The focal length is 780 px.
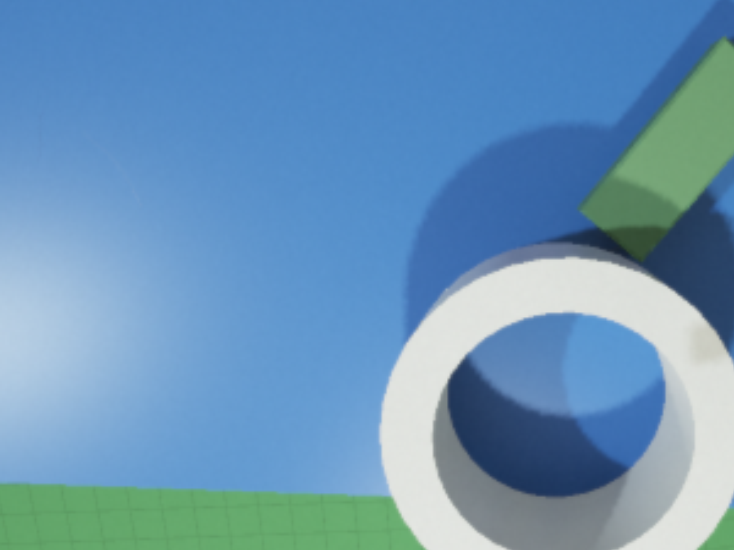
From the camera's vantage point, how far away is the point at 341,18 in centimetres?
26.0

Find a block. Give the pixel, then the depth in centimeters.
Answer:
[681, 147], 22.6 centimeters

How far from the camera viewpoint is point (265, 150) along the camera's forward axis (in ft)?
0.89

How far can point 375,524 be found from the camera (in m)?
0.28

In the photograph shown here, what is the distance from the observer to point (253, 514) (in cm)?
28.9
